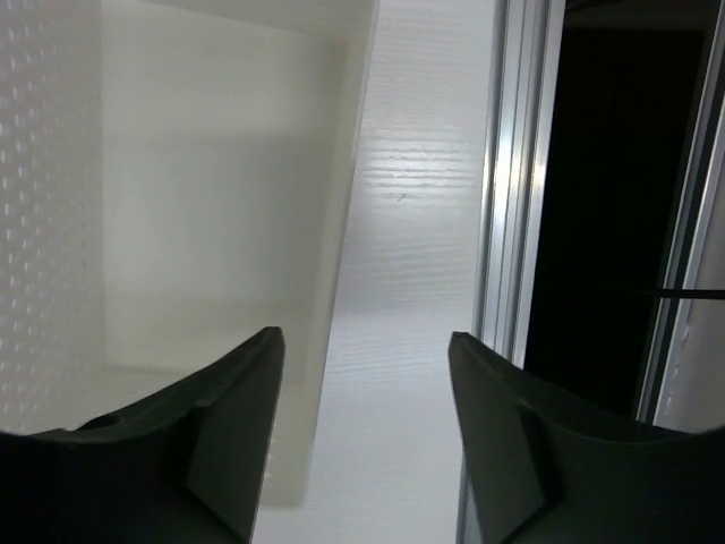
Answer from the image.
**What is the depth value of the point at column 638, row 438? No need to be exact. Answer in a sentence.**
Its depth is about 0.06 meters.

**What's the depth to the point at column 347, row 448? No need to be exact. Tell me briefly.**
Roughly 0.30 meters from the viewpoint.

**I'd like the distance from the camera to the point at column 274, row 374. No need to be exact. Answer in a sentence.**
It's roughly 0.14 meters from the lens.

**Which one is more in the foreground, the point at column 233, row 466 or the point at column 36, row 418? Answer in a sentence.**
The point at column 233, row 466 is the nearer one.

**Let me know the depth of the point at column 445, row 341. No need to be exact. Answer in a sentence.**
The camera is 0.29 meters from the point at column 445, row 341.

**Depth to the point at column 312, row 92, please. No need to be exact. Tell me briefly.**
0.23 meters from the camera.

